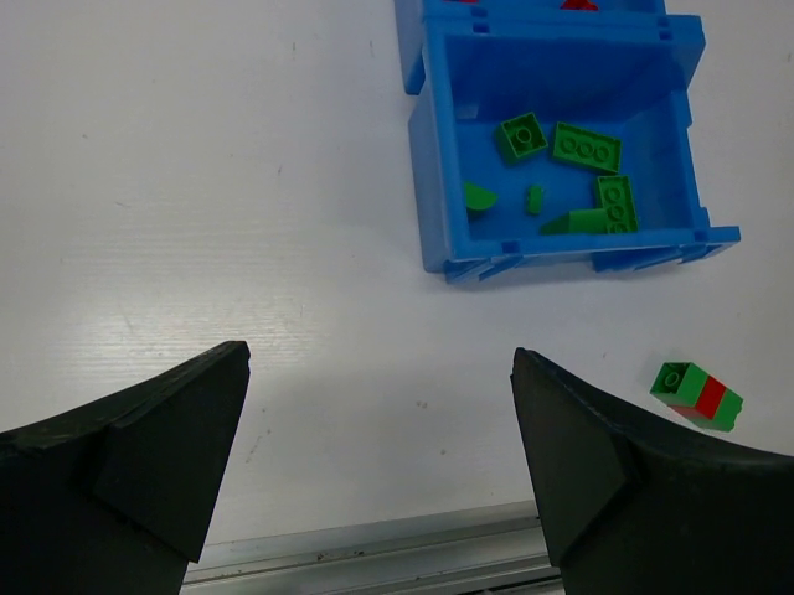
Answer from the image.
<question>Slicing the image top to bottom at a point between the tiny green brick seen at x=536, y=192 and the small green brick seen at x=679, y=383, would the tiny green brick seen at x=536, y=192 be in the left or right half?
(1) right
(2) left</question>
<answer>2</answer>
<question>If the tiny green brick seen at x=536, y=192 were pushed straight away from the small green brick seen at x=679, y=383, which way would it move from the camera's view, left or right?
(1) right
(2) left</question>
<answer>2</answer>
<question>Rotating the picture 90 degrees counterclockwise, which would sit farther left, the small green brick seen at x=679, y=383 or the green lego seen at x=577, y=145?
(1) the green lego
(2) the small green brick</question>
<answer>1</answer>
